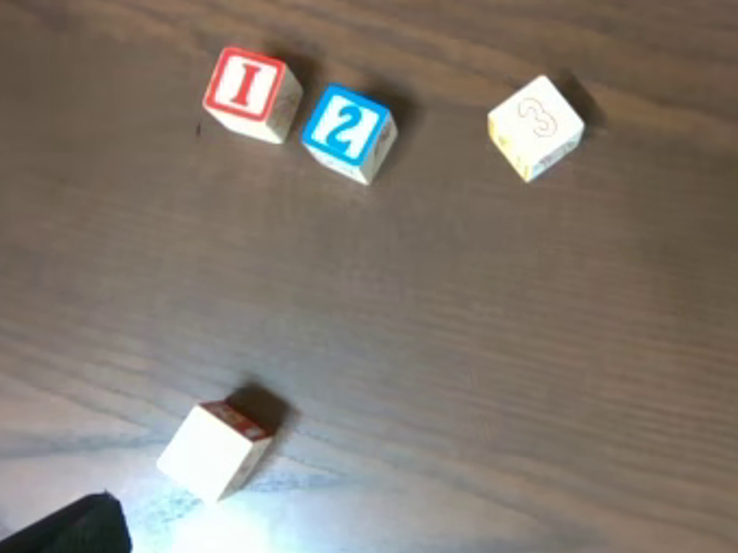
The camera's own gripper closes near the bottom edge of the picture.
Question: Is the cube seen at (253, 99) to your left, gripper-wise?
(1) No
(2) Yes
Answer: 2

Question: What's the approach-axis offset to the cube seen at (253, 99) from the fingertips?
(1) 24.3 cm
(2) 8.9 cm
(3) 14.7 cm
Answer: 1

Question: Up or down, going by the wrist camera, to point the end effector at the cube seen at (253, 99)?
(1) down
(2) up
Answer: 2

